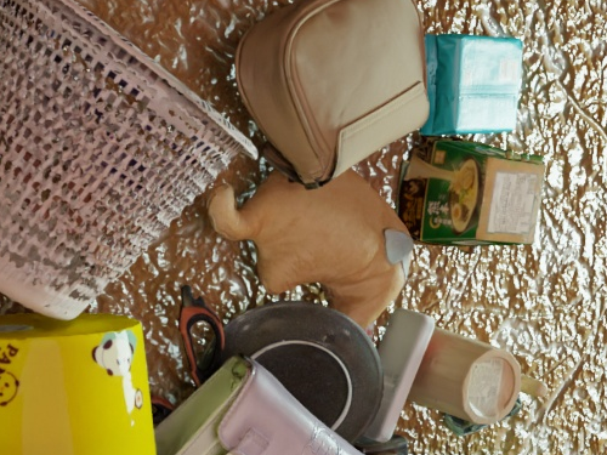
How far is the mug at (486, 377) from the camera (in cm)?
114.8
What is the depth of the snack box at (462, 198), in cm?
109.2
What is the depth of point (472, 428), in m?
1.195
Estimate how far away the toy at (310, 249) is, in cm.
101.2
